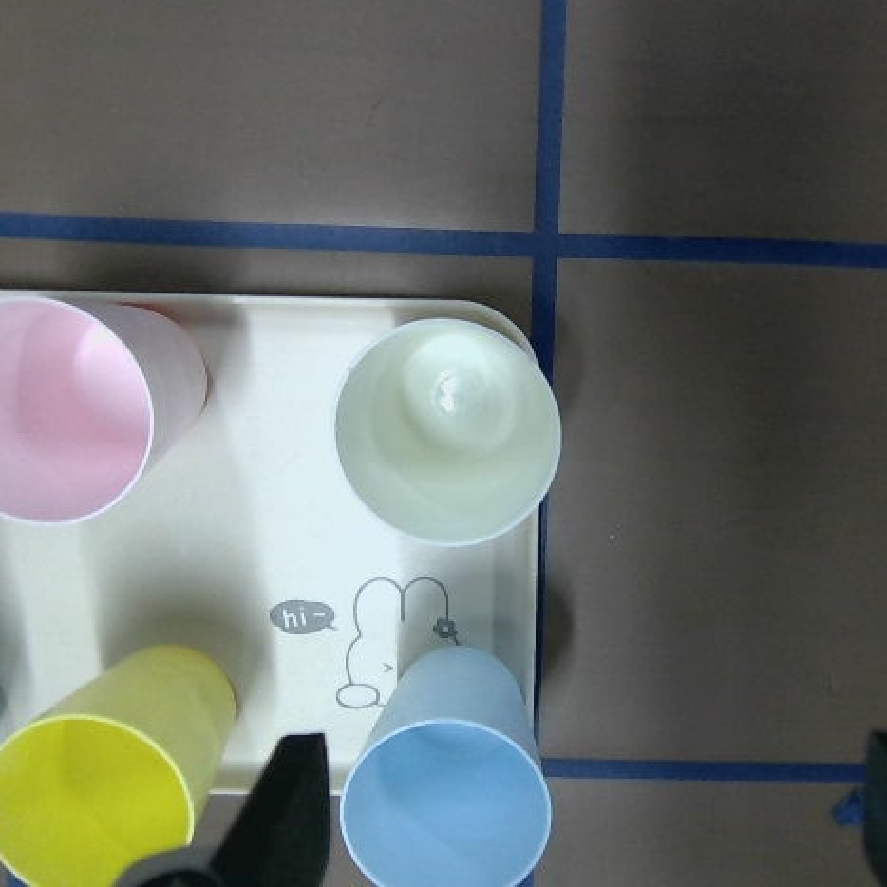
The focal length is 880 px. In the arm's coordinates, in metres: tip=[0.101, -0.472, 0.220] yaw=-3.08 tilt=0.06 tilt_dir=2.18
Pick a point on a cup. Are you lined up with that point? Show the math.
Cup: at (57, 401)
Going straight down, the gripper lands at: (552, 481)
Gap right in the picture ≈ -0.195 m
Gap up in the picture ≈ 0.045 m
Picture right, in the arm's axes = (cos(yaw), sin(yaw)) = (cos(-3.08), sin(-3.08)) = (-0.998, -0.062)
Picture up, in the arm's axes = (-sin(yaw), cos(yaw)) = (0.062, -0.998)
Move = gap right × picture right + gap up × picture up = -0.195 × (-0.998, -0.062) + 0.045 × (0.062, -0.998) = (0.197, -0.033) m
New position = tip + move = (0.101, -0.472) + (0.197, -0.033) = (0.298, -0.505) m
Length of the move = √(0.197² + (-0.033)²) = 0.200 m
Lined up (within 0.02 m)? 0.200 ≥ 0.02, so no
